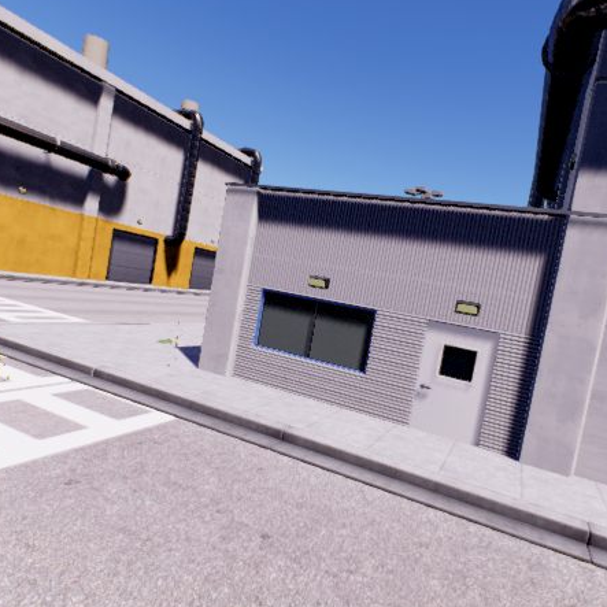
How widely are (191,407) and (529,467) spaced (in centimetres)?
675

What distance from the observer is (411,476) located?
6958 millimetres

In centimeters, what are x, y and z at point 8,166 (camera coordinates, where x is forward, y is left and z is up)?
(3039, 1910, 891)

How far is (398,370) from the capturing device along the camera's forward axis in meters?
9.64

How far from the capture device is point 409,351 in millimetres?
9539

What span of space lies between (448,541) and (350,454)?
227cm

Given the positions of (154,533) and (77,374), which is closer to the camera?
(154,533)

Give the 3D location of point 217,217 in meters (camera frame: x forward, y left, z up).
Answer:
(49.19, 9.26, 9.42)

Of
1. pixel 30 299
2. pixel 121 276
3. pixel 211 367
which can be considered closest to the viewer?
pixel 211 367

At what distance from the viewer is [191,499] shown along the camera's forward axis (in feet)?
18.8

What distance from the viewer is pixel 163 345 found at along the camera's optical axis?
560 inches

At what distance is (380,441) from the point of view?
8.24m

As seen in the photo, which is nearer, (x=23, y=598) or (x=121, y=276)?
(x=23, y=598)

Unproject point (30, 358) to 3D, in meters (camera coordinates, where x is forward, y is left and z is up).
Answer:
(11.04, 6.51, -1.34)

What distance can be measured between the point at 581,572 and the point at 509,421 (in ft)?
11.6

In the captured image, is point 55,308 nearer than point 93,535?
No

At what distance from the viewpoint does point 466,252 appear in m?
9.07

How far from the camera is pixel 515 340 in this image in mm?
8564

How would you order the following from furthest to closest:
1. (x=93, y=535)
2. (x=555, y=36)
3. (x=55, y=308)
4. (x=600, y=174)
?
1. (x=55, y=308)
2. (x=555, y=36)
3. (x=600, y=174)
4. (x=93, y=535)

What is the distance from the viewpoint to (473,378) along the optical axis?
352 inches

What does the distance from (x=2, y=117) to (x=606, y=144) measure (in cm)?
3261

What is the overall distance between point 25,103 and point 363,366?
31890mm

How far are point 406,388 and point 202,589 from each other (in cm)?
636
